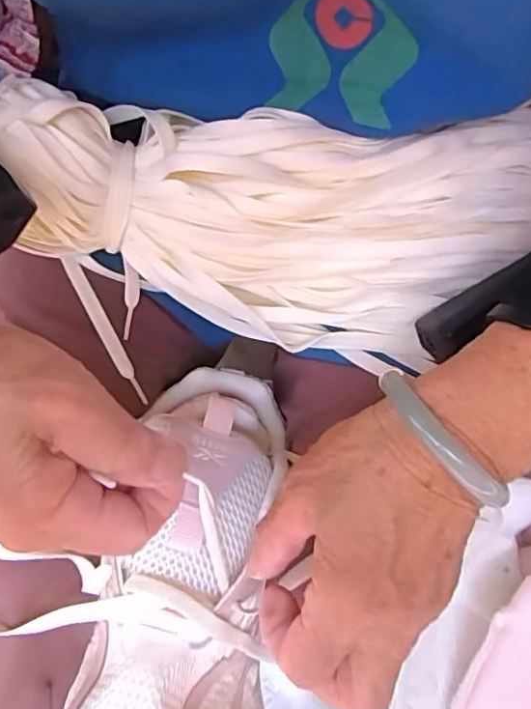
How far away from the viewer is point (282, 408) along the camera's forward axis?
348mm

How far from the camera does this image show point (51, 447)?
0.634 ft

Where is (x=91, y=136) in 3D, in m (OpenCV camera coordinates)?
(-0.085, -0.107, 0.263)

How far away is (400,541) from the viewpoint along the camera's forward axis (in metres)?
0.20

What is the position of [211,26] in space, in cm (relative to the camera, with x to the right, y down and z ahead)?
(-2.5, -14.9, 24.4)

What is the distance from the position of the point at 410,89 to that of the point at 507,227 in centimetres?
8.0

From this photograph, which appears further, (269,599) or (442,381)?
(269,599)

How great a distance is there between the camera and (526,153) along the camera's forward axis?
272mm

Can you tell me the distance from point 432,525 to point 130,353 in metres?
0.19

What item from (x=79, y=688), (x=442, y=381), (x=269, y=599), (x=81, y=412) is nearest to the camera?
(x=81, y=412)

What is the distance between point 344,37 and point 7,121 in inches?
6.31

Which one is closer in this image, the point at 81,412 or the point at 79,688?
the point at 81,412

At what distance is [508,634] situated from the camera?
28.0 centimetres

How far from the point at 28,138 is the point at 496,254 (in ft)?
0.76

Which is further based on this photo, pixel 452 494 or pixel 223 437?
pixel 223 437

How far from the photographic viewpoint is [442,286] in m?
0.28

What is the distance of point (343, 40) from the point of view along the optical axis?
241 millimetres

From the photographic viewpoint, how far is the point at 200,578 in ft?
0.88

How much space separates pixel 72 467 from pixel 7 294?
0.504 feet

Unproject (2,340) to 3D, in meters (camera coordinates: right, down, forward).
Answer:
(-0.092, -0.005, 0.190)

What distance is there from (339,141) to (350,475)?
148 mm

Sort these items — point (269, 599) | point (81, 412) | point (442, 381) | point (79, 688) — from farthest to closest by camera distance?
point (79, 688) > point (269, 599) > point (442, 381) > point (81, 412)

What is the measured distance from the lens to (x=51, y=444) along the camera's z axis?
193 mm
